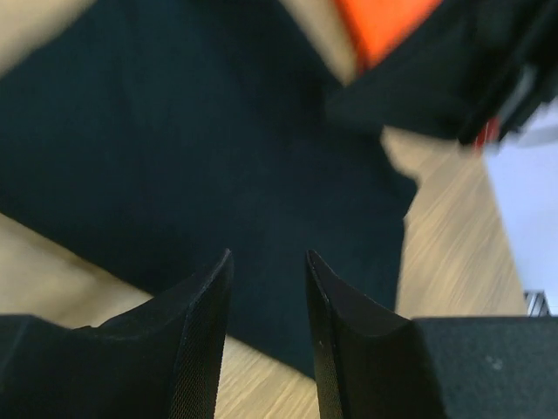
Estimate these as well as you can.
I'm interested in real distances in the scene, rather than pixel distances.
1. How long would a straight line from pixel (343, 268) to pixel (237, 344) be? A rough figure will do.
12 centimetres
2. camera to pixel (237, 344) distance pls
A rough figure will do.
23 centimetres
3. which is deeper pixel (151, 256) or pixel (28, 170)
Pixel (151, 256)
4. Give the depth of pixel (141, 284) relative to the camera. A rough figure will do.
19 centimetres
5. When you look at this photo, can you tell me which of the two, pixel (272, 363) or pixel (71, 214), is positioned farther away from the camera that took it?
Pixel (272, 363)
6. how far apart pixel (28, 170) and pixel (141, 284)
A rough figure will do.
8 centimetres
